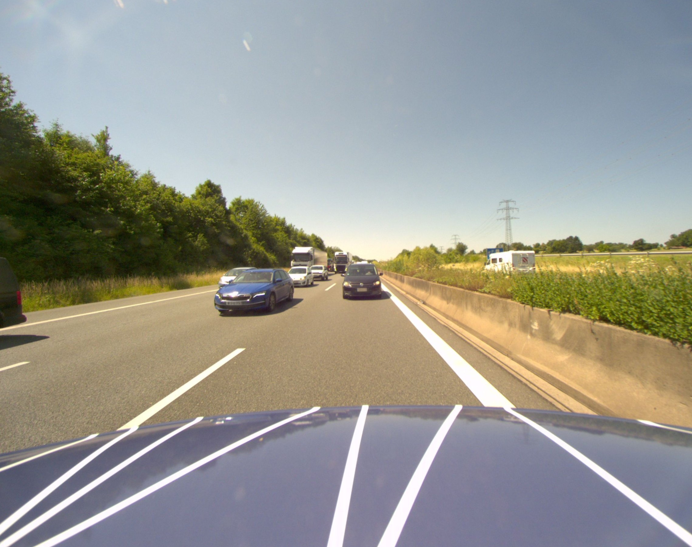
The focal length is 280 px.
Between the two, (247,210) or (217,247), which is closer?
(217,247)

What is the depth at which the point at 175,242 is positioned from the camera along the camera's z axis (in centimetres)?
2974

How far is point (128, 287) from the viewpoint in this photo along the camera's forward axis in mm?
17092

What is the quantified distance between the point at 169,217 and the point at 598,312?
3457cm

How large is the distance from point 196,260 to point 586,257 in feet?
152

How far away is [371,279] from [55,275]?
17.5m

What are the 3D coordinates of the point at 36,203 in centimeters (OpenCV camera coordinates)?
(-1955, -451, 1903)

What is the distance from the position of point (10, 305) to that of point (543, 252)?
2986 centimetres

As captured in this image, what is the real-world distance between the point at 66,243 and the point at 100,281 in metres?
2.97

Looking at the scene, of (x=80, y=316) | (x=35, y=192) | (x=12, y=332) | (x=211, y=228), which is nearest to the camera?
(x=12, y=332)

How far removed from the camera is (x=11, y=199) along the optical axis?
18.7 m

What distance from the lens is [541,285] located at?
3834 mm

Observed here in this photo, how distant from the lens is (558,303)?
3431 mm

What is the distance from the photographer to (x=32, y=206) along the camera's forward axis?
18.5 metres

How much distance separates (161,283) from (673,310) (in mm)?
23529

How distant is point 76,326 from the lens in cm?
881

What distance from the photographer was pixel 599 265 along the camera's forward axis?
26.7 meters

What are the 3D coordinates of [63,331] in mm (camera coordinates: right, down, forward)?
(-7848, 1598, 8395)

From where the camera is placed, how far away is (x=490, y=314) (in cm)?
520

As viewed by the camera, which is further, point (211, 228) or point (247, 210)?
point (247, 210)

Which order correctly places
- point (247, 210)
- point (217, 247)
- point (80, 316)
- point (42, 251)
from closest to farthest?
point (80, 316) < point (42, 251) < point (217, 247) < point (247, 210)

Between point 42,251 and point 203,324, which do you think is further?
point 42,251

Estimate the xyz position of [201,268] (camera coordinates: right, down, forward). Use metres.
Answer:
(-15.56, -0.60, 31.28)
